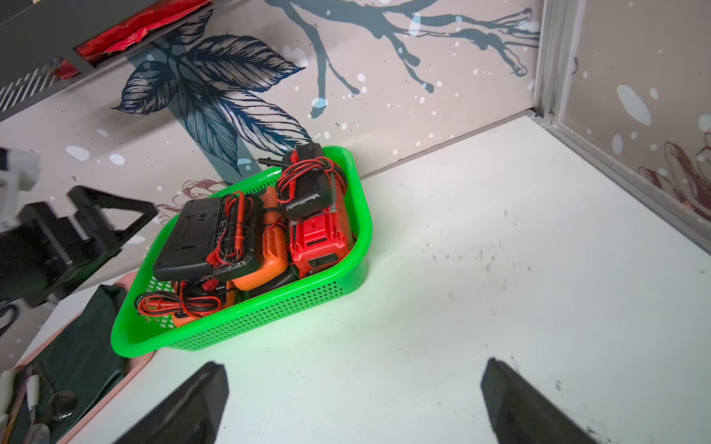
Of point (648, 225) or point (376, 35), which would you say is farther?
point (376, 35)

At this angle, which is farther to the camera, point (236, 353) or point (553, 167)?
point (553, 167)

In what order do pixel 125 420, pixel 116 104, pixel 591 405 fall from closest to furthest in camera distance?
pixel 591 405 → pixel 125 420 → pixel 116 104

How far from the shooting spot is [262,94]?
0.49 meters

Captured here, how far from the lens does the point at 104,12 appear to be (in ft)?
0.81

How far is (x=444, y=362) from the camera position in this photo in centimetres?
29.2

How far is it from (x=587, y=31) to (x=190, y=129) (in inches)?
26.85

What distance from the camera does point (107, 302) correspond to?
1.733 feet

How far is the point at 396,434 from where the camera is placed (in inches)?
10.51

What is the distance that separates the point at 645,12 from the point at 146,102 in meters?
0.73

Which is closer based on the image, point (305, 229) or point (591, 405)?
point (591, 405)

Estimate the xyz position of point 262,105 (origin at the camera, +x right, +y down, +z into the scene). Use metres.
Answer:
(-0.173, -0.203, 0.497)

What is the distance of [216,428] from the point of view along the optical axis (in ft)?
0.33

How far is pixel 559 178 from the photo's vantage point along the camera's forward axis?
15.48 inches

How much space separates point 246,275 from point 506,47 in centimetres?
57.0

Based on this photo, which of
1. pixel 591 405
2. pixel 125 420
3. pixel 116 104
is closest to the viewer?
pixel 591 405

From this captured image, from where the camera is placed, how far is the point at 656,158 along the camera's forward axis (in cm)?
37.7

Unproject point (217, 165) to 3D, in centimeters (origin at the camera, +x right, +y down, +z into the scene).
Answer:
(-28.8, -11.0, 55.5)

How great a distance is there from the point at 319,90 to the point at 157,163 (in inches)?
13.92

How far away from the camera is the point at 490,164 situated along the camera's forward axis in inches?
17.99

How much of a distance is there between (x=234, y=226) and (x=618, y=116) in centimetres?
57.8

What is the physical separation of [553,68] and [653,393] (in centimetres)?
47.4

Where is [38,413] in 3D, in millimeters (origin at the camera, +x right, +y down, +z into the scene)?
(-506, 284, 421)
